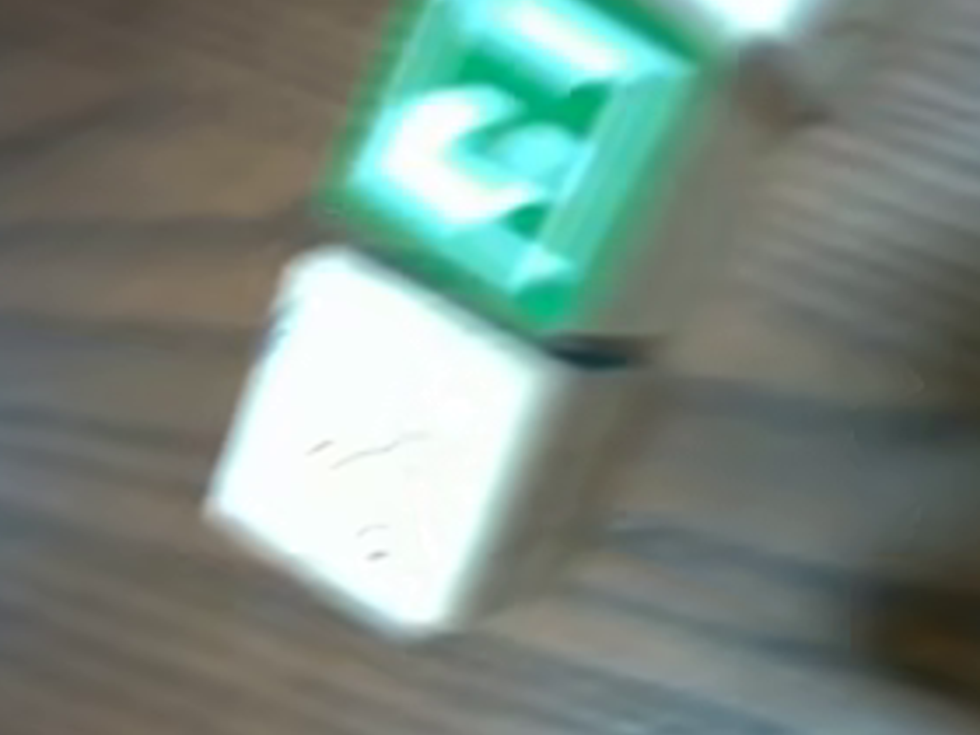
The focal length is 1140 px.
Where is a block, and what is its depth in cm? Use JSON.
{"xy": [421, 456], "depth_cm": 11.3}
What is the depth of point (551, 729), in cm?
14.4
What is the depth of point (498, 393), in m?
0.11
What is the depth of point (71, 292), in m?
0.17
